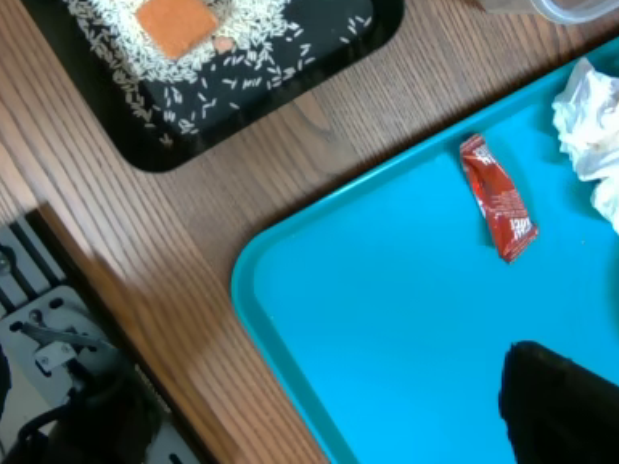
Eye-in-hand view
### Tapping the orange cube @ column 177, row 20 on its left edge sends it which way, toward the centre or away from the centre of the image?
toward the centre

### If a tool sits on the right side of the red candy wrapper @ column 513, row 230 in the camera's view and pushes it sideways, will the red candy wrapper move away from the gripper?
no

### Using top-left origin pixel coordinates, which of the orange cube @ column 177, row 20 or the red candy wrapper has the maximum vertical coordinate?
the red candy wrapper

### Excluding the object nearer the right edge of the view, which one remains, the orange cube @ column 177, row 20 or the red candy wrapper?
the orange cube

